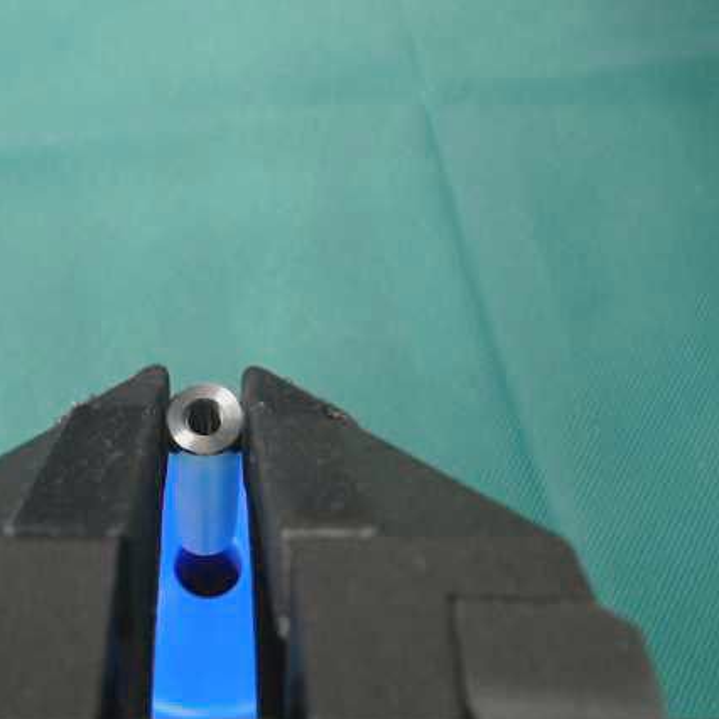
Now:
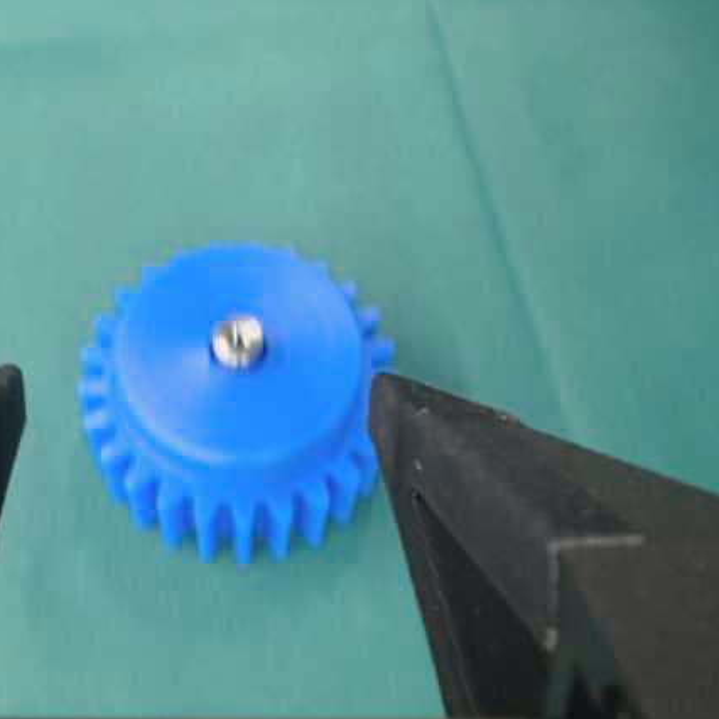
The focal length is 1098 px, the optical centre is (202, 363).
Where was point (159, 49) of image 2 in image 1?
[124, 164]
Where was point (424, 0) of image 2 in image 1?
[418, 107]
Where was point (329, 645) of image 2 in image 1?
out of view
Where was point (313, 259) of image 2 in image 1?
hidden
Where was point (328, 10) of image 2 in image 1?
[312, 119]
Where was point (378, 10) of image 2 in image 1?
[368, 119]
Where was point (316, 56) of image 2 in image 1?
[299, 172]
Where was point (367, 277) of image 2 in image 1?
hidden
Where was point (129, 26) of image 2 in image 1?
[90, 136]
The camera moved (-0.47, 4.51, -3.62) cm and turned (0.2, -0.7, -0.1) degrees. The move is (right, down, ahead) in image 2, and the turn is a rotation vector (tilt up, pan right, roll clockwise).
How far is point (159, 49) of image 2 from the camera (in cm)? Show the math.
In image 1: (124, 164)
Lens distortion: small
Corrected for the turn = (124, 164) rotated by (-0.2, 0.7, 0.1) degrees = (138, 168)
Parallax in y = 168 - 49 = 119 px
Pixels from centre = 168 - 363 = -195 px
Depth = (focal length * move down - pixels from centre * move ahead) / parallax = (1098 * 4.51 - (-195) * (-3.62)) / 119 = (4951.98 - 705.9) / 119 = 4246.08 / 119 = 35.7 cm
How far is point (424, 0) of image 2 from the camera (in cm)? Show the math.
In image 1: (418, 107)
Lens distortion: small
Corrected for the turn = (418, 107) rotated by (-0.2, 0.7, 0.1) degrees = (432, 111)
Parallax in y = 111 - 0 = 111 px
Pixels from centre = 111 - 363 = -252 px
Depth = (focal length * move down - pixels from centre * move ahead) / parallax = (1098 * 4.51 - (-252) * (-3.62)) / 111 = (4951.98 - 912.24) / 111 = 4039.74 / 111 = 36.4 cm
